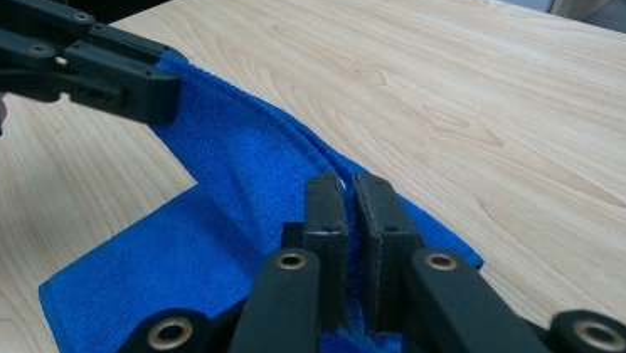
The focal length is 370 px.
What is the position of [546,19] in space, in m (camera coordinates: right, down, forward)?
(0.215, -0.145, 0.336)

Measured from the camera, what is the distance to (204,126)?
0.495 ft

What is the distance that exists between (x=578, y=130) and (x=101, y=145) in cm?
33.2

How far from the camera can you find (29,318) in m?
0.184

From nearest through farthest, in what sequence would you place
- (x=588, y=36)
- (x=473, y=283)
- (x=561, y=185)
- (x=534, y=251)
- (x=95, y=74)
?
(x=473, y=283), (x=95, y=74), (x=534, y=251), (x=561, y=185), (x=588, y=36)

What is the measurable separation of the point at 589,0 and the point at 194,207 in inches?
68.17

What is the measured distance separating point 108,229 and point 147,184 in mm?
38

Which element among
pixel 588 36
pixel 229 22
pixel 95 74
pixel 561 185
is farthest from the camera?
pixel 229 22

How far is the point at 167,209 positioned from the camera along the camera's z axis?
20.8 cm

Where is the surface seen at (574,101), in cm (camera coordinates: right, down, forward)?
(18.4, -5.3, 25.5)

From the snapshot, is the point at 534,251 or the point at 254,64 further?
the point at 254,64

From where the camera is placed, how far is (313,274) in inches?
2.56

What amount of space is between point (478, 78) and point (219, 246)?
0.756ft

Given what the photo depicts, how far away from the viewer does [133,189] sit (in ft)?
0.784

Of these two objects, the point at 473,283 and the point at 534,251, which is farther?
the point at 534,251

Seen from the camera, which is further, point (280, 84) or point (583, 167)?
point (280, 84)

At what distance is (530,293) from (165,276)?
6.92 inches

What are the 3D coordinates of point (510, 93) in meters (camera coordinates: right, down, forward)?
(0.145, -0.061, 0.268)

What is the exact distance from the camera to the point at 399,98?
27.6cm

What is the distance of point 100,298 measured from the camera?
0.575 feet

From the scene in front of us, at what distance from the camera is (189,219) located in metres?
0.202

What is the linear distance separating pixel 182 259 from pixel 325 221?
0.437 ft

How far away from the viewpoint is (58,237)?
8.56 inches
